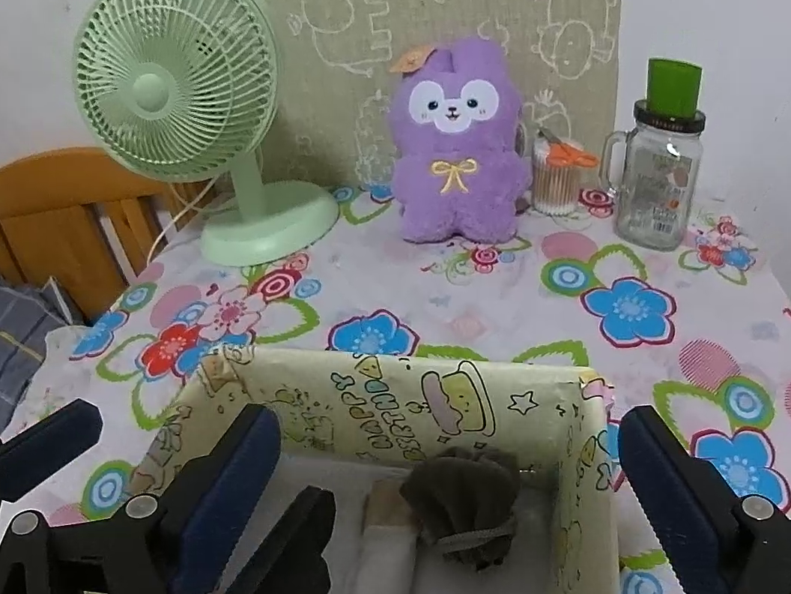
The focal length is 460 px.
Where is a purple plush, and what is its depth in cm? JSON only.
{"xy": [461, 175], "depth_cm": 43.2}
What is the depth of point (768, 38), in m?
0.402
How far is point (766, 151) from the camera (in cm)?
49.0
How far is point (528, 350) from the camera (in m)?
0.344
